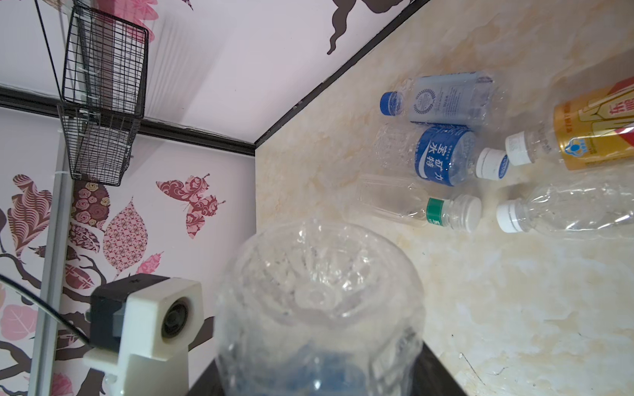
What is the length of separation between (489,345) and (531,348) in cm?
4.1

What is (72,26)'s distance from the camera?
0.403 m

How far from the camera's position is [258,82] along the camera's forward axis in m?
0.617

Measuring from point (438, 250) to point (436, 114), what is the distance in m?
0.167

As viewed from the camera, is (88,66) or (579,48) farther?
(88,66)

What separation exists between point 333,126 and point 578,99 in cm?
38.5

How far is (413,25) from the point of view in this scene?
40.0 cm

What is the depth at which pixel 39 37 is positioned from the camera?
454 millimetres

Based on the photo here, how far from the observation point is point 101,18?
0.395 metres

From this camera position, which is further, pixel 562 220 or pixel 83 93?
pixel 83 93

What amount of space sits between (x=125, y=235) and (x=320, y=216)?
1.641 feet

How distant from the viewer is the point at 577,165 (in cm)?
21.5

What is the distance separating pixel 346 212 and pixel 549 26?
0.356 metres

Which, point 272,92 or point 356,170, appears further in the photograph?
point 272,92

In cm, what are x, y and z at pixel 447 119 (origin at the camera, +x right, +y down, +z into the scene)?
(15.2, -8.6, 29.5)

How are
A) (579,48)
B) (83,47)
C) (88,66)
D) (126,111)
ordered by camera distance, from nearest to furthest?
1. (579,48)
2. (83,47)
3. (88,66)
4. (126,111)

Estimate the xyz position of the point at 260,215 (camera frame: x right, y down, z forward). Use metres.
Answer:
(-0.169, 0.049, 0.781)

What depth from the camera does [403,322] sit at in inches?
3.11

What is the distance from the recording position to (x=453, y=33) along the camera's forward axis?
349mm

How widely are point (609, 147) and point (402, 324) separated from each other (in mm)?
244

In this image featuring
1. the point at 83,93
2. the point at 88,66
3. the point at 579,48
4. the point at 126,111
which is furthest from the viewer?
the point at 126,111

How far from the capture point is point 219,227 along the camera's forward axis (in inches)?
31.60

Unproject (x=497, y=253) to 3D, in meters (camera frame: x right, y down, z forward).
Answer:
(0.208, 0.060, 0.290)
